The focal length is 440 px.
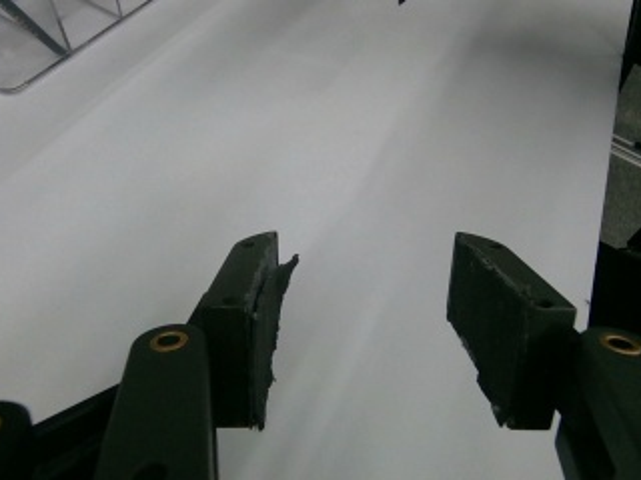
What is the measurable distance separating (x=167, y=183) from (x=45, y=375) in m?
0.100

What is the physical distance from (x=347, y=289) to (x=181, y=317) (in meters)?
0.075

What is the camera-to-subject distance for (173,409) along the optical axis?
0.055 metres

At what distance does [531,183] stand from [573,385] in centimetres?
21.8

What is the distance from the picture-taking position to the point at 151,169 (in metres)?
0.222

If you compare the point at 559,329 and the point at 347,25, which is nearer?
the point at 559,329

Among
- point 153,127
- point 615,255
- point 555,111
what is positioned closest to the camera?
point 153,127

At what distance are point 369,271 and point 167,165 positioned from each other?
0.116 m

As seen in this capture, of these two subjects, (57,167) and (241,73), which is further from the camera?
(241,73)

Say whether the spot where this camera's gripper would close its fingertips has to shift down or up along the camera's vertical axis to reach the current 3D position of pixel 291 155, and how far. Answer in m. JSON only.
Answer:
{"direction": "up", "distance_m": 0.054}

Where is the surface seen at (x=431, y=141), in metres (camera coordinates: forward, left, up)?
(0.262, -0.067, 0.060)

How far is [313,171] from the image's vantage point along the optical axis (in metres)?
0.237

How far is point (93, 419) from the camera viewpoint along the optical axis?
0.064 meters

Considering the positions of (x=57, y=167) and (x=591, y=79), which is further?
(x=591, y=79)

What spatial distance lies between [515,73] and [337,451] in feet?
0.920

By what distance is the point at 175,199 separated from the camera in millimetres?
215

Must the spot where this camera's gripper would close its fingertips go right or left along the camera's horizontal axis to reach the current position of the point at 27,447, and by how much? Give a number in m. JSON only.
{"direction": "left", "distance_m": 0.048}

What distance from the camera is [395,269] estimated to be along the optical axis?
0.215 m

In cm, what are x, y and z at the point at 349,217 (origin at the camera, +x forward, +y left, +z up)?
(22.6, -1.5, 1.2)

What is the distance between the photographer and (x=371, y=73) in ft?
0.930

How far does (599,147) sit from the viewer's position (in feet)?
0.937

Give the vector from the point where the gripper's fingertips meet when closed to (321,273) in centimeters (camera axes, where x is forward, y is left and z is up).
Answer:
(9.4, 1.1, -0.8)

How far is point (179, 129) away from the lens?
23.6 cm

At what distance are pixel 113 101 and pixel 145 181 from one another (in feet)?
0.189

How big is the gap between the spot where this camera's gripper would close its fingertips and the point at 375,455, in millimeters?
97

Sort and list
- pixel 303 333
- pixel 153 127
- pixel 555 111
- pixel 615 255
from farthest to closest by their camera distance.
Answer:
1. pixel 615 255
2. pixel 555 111
3. pixel 153 127
4. pixel 303 333

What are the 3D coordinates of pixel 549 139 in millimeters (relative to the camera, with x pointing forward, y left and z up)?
(281, -150, 66)
